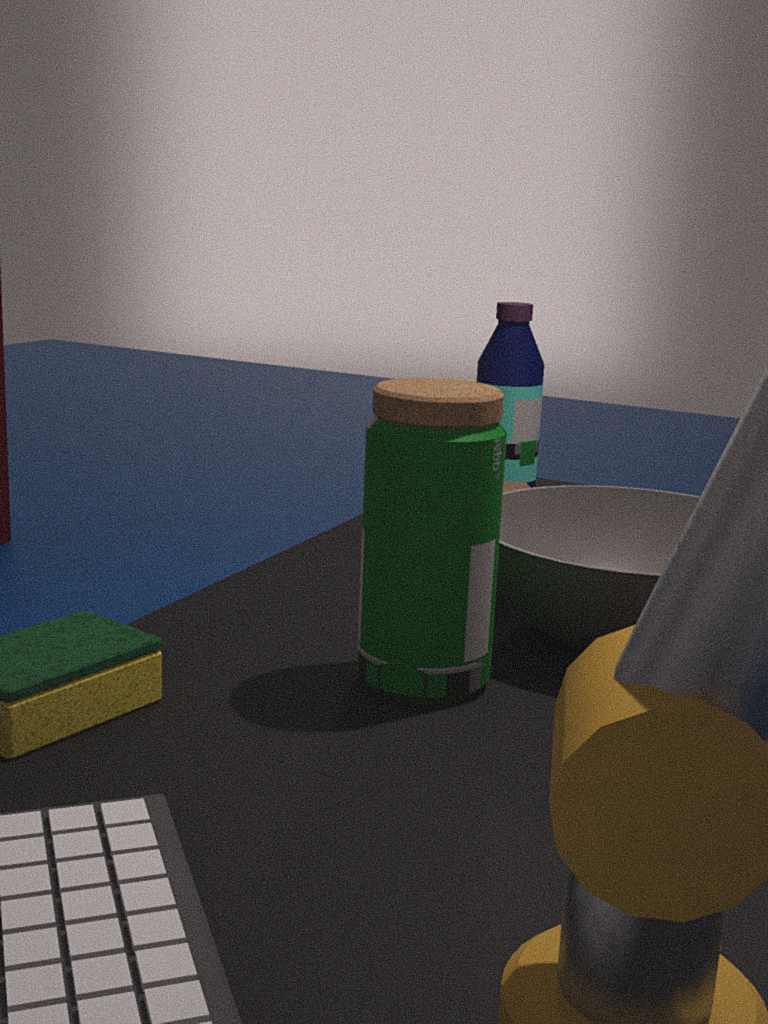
The jar at (430, 538) and the spot at (754, 969) sit about 242 millimetres from each other.
The sponge at (72, 678) lies at roughly 539 millimetres from the camera.
In this image, the depth of the bottle at (519, 386) is roughly 983 millimetres.
The range from the camera to the jar at (430, 538) is 571 millimetres.
